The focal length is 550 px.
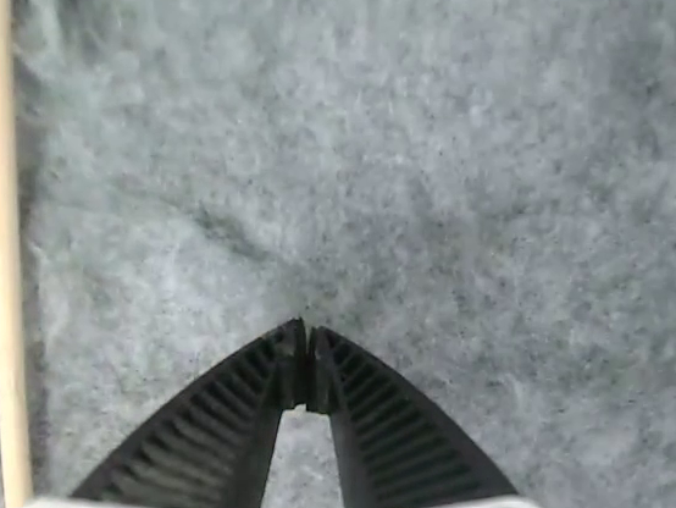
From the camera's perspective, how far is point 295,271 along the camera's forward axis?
0.405 ft

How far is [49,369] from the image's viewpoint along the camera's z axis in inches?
5.12

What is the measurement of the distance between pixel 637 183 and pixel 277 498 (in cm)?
11.0

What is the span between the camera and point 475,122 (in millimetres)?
115

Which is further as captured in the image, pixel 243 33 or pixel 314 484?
pixel 314 484

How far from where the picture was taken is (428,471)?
0.09m

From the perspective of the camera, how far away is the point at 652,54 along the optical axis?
0.11m

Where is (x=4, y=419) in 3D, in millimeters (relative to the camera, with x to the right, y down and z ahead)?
(-78, 39, 130)

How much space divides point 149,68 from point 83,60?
1.4cm

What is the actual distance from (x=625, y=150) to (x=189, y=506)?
0.11 m

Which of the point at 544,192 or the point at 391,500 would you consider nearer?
the point at 391,500

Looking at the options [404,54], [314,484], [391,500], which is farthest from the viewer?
[314,484]

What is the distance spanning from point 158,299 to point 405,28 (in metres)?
0.08

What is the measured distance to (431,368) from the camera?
12.7cm

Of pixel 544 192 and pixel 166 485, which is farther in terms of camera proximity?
pixel 544 192

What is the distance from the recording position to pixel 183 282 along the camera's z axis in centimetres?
12.4

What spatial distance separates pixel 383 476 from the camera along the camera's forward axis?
85 mm

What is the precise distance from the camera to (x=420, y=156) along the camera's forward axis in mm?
117

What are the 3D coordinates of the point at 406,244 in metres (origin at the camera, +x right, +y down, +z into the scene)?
(0.015, -0.002, 0.121)

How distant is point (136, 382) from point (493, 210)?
9.1 cm

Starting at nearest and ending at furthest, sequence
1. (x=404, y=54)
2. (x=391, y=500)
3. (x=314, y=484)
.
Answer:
(x=391, y=500)
(x=404, y=54)
(x=314, y=484)

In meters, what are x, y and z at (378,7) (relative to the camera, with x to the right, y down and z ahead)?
(0.008, -0.050, 0.111)

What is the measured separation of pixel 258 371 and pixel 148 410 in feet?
0.13
